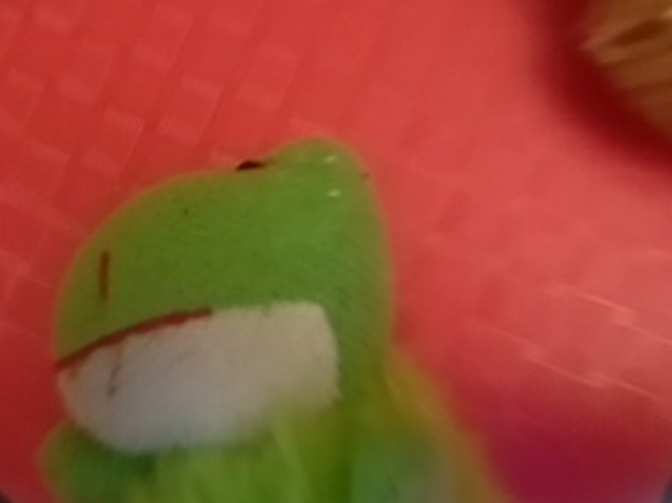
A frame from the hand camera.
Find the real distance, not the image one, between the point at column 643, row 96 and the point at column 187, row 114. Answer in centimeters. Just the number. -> 5.7
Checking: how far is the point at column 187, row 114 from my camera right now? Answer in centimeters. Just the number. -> 10.7
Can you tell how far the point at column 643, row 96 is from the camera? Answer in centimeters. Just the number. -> 9.6
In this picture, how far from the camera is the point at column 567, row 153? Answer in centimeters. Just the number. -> 10.3
